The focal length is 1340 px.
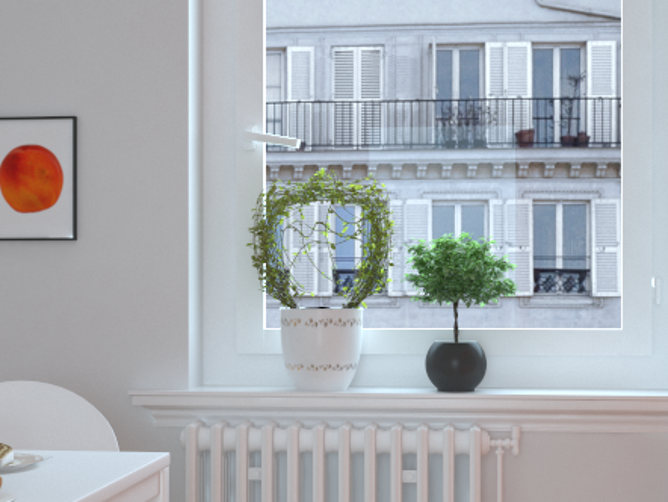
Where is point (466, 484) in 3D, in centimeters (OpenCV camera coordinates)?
(33, 59, 335)

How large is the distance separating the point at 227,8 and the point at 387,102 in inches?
20.0

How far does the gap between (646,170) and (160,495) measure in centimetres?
172

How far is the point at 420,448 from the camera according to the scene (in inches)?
127

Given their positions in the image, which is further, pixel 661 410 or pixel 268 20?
pixel 268 20

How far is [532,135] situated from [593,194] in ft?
0.72

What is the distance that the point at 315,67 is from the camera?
142 inches

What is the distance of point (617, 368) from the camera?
3.50m

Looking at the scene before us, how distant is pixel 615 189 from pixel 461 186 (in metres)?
0.40

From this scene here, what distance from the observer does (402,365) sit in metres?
3.56

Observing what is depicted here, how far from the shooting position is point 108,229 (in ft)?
11.4

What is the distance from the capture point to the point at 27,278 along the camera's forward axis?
138 inches

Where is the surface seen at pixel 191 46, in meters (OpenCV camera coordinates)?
(-0.37, -0.53, 3.50)

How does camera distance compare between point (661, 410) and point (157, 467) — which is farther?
point (661, 410)

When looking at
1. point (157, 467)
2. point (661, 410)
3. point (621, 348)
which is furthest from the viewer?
point (621, 348)

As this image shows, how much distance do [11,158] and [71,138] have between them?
0.17 metres

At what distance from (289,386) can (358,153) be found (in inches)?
25.5

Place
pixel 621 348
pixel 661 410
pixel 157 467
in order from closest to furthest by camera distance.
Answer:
pixel 157 467
pixel 661 410
pixel 621 348

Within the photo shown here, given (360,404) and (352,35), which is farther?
(352,35)

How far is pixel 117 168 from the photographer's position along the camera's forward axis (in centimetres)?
348

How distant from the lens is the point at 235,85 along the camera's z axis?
3.63m

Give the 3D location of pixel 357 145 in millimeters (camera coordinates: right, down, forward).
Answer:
(62, -279, 3579)

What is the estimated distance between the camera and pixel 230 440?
3324mm
